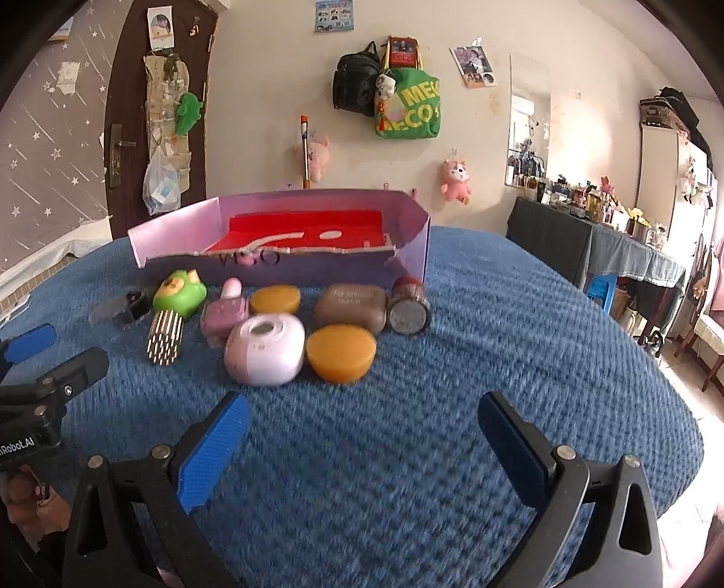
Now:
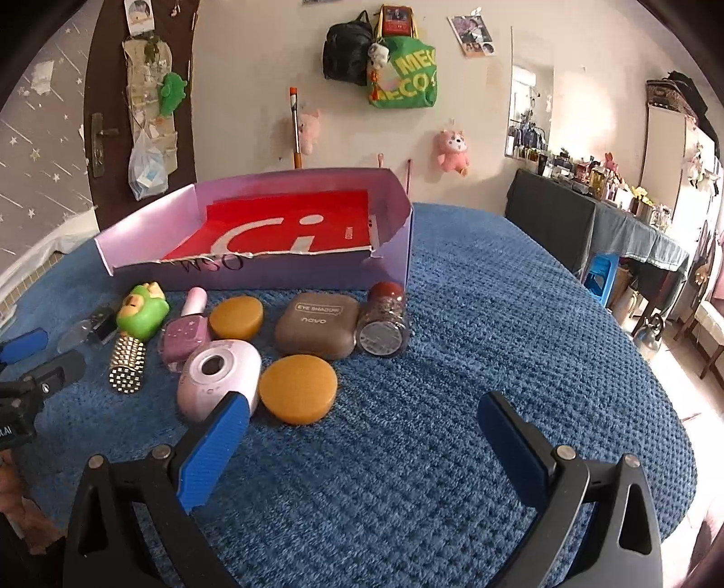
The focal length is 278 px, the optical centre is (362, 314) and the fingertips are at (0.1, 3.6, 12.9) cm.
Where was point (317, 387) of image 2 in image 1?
[359, 346]
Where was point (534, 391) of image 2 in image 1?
[541, 360]
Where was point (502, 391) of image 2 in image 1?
[513, 361]
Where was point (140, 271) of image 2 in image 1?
[175, 262]
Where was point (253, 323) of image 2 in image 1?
[292, 304]
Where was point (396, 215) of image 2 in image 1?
[412, 225]
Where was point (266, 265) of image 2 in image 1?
[300, 262]
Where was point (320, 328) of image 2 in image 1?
[355, 307]
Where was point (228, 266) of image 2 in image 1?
[265, 260]
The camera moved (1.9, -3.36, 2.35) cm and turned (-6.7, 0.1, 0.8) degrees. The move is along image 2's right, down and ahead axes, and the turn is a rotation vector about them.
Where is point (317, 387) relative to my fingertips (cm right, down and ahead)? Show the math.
Match in image 1: (359, 346)
Lens distortion: small
Without the rotation = (359, 346) rotated by (6.7, -0.1, -0.8) degrees = (359, 313)
Shift in y = 313 - 387 = -74 px
Pixels from centre = 313 - 314 = -1 px
Depth = (focal length * move down - pixels from centre * move ahead) / shift = (278 * (-3.36) - (-1) * 2.35) / (-74) = (-934.08 - (-2.35)) / (-74) = -931.73 / (-74) = 12.6 cm
Right of the camera = (x - centre x) * depth / focal length = (317 - 362) * 12.6 / 278 = -2.0 cm
Down from the camera = (y - centre y) * depth / focal length = (387 - 314) * 12.6 / 278 = 3.3 cm
From the fingertips = (right, down, depth) - fingertips = (-2.0, 3.3, 12.6) - (0.1, 3.6, 12.9) = (-2.1, -0.3, -0.3) cm
Would the fingertips close on that exact spot? maybe
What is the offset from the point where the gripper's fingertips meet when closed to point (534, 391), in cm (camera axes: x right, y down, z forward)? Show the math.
Match in image 1: (541, 360)
Lens distortion: too large to triangulate
Estimated depth: about 13.6 cm
Right of the camera: about 10.0 cm
Down from the camera: about 4.5 cm
From the fingertips = (right, down, depth) - fingertips = (10.0, 4.5, 13.6) - (0.1, 3.6, 12.9) = (9.9, 0.9, 0.7) cm
Would the fingertips close on that exact spot? no
